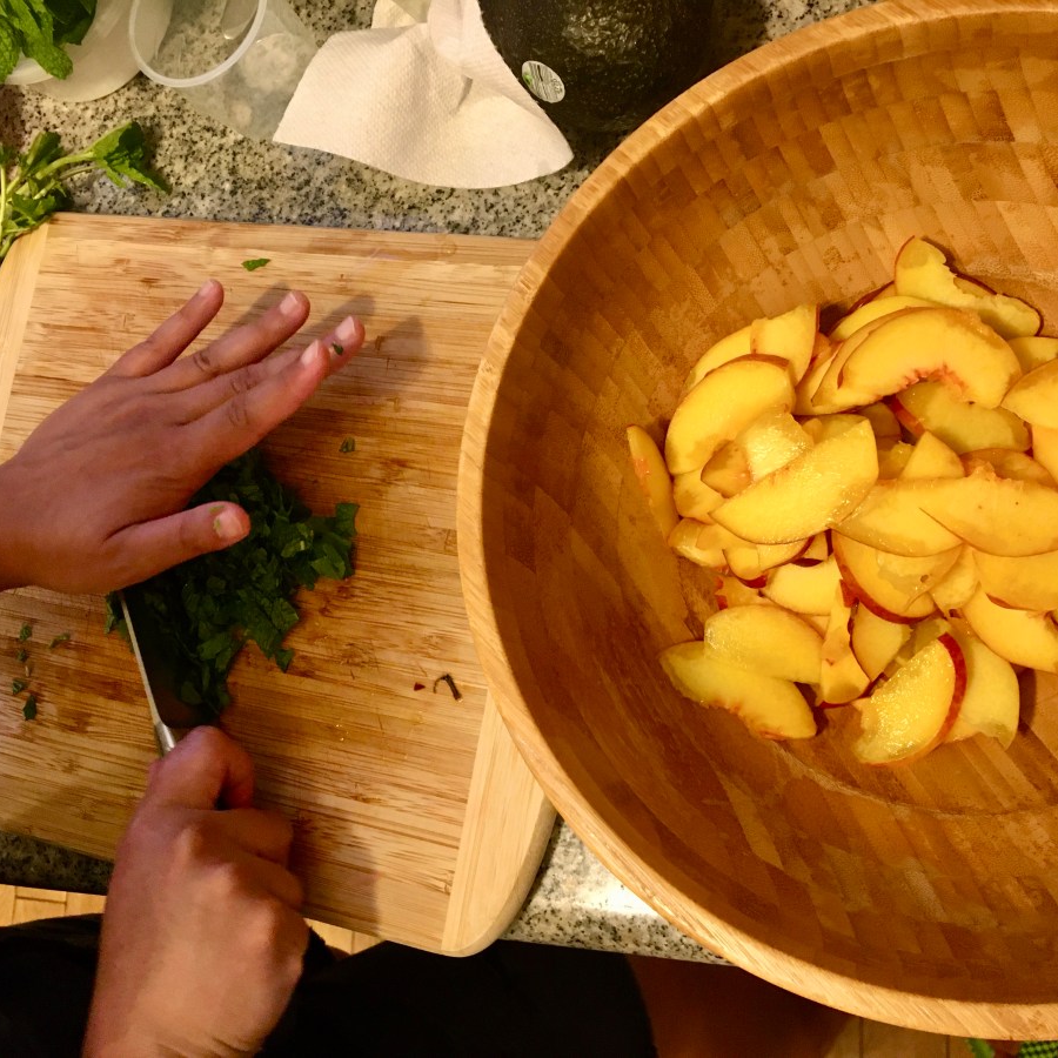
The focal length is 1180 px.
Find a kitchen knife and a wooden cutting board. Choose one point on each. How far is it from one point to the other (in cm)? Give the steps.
Kitchen knife: pixel (158, 677), depth ~ 54.3 cm
Wooden cutting board: pixel (359, 640), depth ~ 54.0 cm
Gap in the image plane ~ 9.5 cm
Depth gap = 54.3 - 54.0 = 0.3 cm
Total distance = sqrt(gap in the image plane**2 + depth gap**2) = sqrt(9.5**2 + 0.3**2) = 9.5 cm
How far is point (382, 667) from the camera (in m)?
0.534
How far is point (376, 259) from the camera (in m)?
0.568
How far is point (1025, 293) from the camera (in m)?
0.466
